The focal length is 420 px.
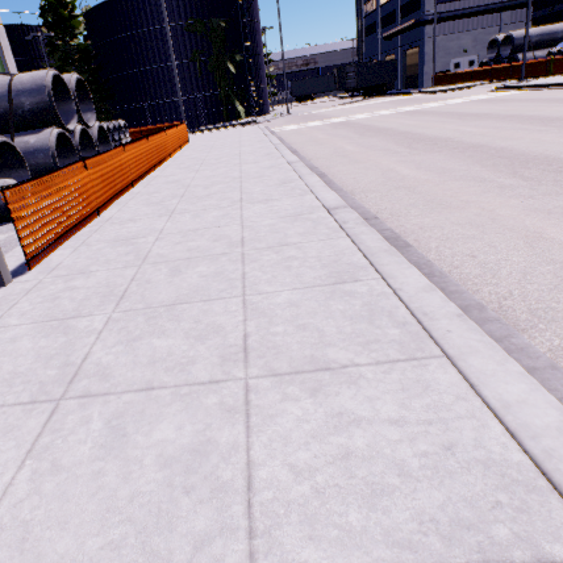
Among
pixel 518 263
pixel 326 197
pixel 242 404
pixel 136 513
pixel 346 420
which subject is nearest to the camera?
pixel 136 513

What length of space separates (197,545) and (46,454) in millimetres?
1091

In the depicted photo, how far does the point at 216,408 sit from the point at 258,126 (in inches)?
1041

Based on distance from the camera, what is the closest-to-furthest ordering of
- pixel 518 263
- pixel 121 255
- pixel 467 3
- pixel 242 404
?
pixel 242 404
pixel 518 263
pixel 121 255
pixel 467 3

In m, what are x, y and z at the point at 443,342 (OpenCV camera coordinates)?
(1.01, 0.39, 2.87)

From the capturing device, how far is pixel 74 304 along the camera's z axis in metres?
4.06

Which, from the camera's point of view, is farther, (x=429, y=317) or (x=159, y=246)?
(x=159, y=246)

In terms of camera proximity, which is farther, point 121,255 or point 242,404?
point 121,255

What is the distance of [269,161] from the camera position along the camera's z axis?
1177cm

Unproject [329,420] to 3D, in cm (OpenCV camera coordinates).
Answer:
(24, 74, 233)

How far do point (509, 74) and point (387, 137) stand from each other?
27.9 meters

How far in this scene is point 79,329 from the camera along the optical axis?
11.6 ft

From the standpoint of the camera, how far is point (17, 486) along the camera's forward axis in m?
2.03

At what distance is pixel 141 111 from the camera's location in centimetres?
3988

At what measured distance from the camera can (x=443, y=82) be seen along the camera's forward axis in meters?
46.8

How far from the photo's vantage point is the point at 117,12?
3651 centimetres

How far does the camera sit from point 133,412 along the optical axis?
2489 millimetres

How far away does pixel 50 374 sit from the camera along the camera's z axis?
2.94 metres

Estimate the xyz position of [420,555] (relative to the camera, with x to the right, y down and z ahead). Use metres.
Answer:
(0.50, 1.01, 1.66)

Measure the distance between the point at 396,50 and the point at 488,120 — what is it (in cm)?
4752

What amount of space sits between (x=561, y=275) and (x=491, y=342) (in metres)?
1.92

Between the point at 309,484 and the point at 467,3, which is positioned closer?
the point at 309,484

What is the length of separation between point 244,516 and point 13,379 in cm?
214
